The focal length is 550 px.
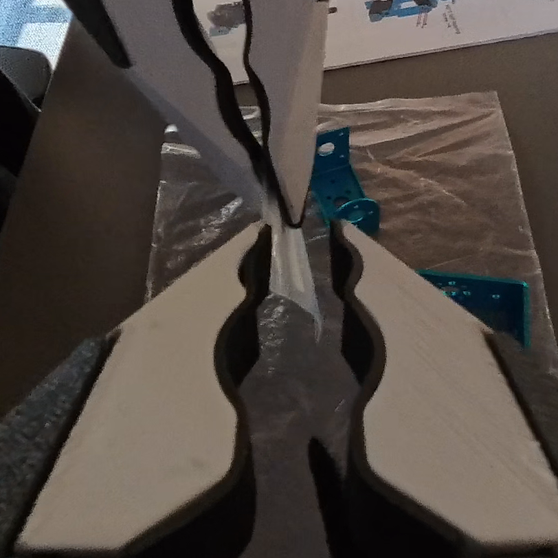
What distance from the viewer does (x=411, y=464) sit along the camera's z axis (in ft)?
0.235

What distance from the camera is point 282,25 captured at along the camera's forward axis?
0.501 feet

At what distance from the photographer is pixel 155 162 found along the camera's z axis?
29.1cm

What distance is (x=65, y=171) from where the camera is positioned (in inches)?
11.62

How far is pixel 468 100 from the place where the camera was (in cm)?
28.5

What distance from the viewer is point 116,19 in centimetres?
15.8

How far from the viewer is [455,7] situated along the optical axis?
1.046 feet

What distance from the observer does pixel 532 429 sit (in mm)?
75
